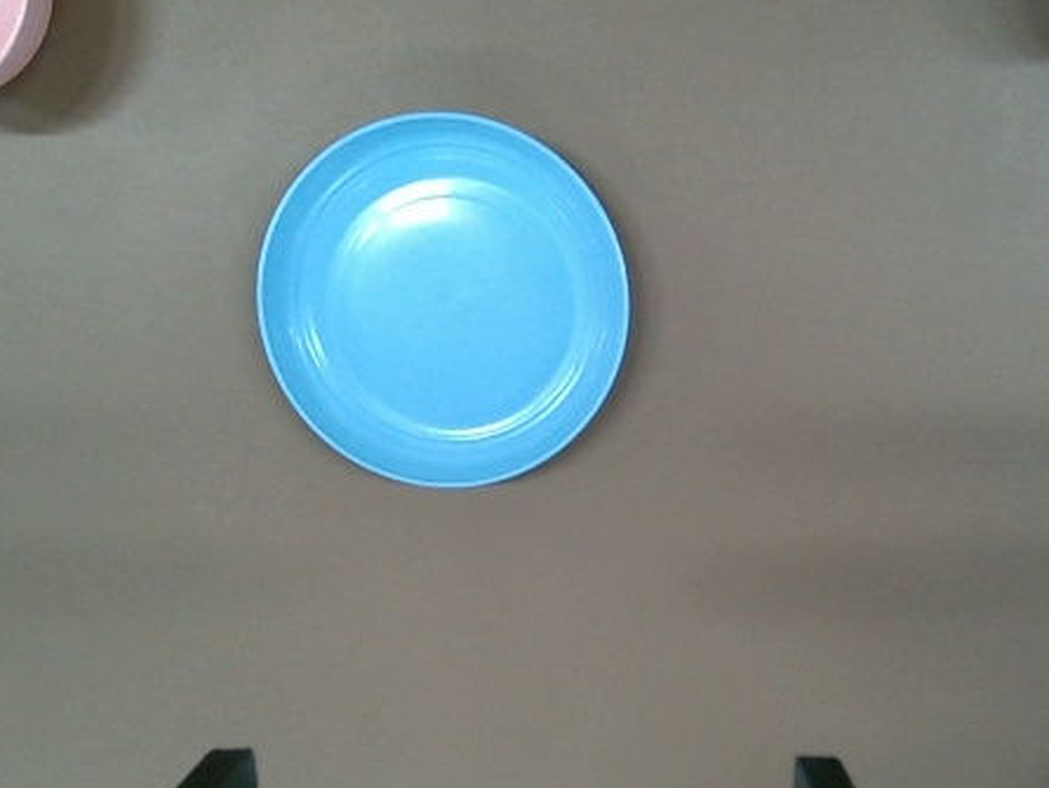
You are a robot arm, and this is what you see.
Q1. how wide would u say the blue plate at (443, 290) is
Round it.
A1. 20 centimeters.

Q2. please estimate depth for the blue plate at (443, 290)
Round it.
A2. 50 centimeters.

